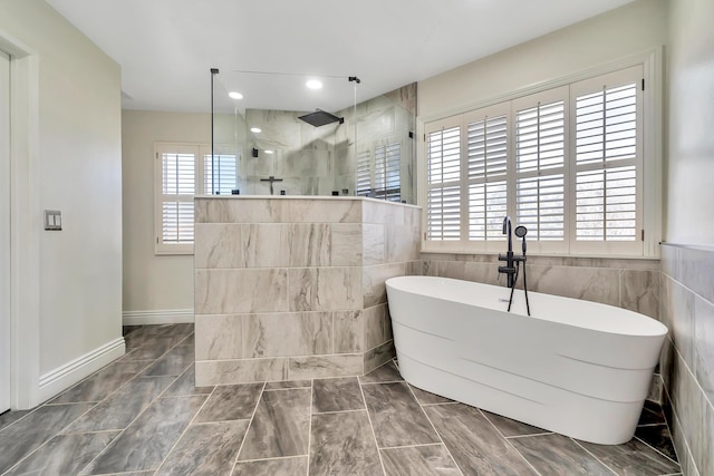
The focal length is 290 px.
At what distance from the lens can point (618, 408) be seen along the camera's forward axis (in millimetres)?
1299

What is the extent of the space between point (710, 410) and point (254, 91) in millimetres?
3471

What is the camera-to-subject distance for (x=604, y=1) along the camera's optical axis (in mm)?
1820

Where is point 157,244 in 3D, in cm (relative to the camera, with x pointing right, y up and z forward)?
(-230, -8, 331)

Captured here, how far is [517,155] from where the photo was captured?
2.23 metres

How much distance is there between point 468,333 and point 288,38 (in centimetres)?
243

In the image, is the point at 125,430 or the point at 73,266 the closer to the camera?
the point at 125,430

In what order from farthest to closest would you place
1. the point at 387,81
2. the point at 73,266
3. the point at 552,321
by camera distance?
1. the point at 387,81
2. the point at 73,266
3. the point at 552,321

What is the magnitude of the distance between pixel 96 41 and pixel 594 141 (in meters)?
3.71

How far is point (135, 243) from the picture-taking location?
328cm

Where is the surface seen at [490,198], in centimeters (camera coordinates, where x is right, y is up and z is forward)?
(110, 32, 237)

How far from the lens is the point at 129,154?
3275 mm

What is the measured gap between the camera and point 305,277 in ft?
6.55

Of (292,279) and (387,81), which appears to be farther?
(387,81)

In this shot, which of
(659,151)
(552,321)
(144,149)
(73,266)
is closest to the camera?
(552,321)

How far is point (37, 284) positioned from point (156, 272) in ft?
5.35

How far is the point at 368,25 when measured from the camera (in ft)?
6.65

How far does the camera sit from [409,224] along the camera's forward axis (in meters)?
2.60

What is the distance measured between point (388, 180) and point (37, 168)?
8.04ft

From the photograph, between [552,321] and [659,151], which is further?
[659,151]

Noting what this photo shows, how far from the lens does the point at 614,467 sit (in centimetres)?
121

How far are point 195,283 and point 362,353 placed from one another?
1233mm

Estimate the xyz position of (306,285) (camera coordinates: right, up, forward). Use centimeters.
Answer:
(-35, -33, 200)
